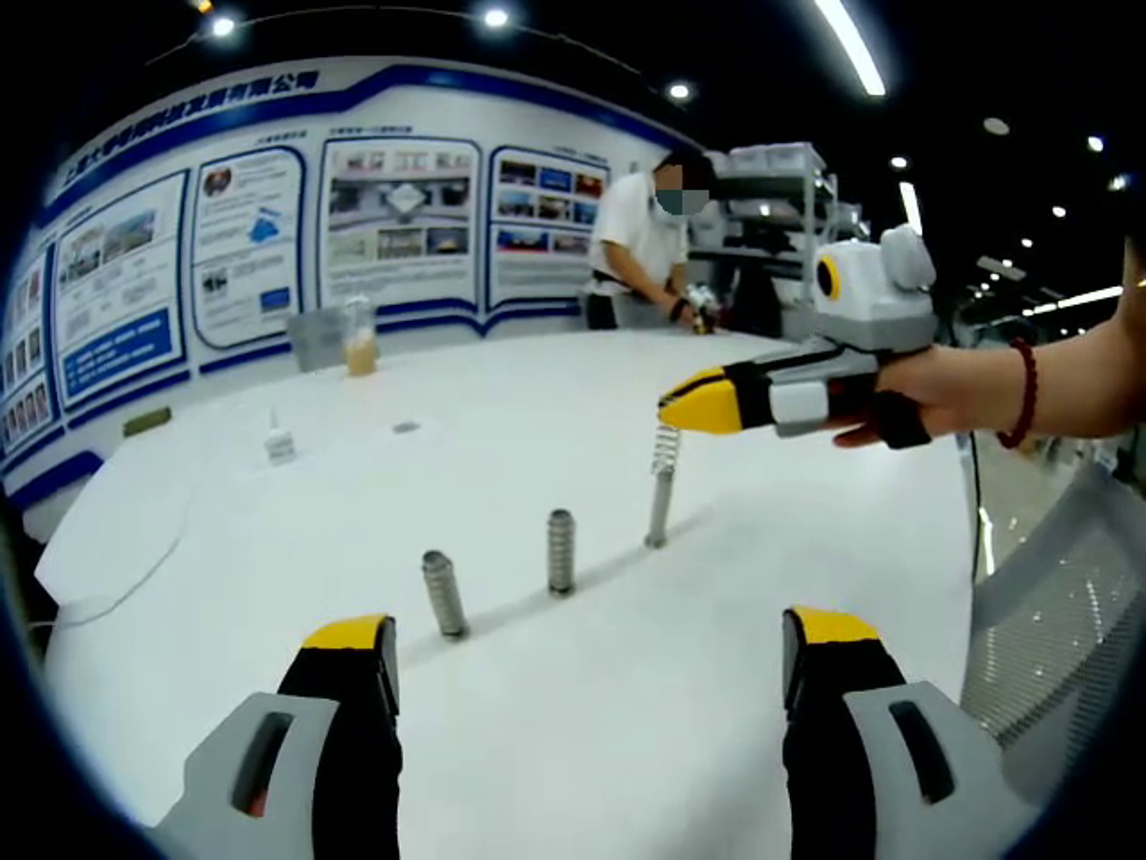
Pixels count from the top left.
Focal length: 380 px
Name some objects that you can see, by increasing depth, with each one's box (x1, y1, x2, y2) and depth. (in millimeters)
1. metal bolt: [645, 469, 675, 548], 263 mm
2. small white bottle: [265, 410, 295, 466], 335 mm
3. clear plastic bottle: [344, 296, 378, 376], 700 mm

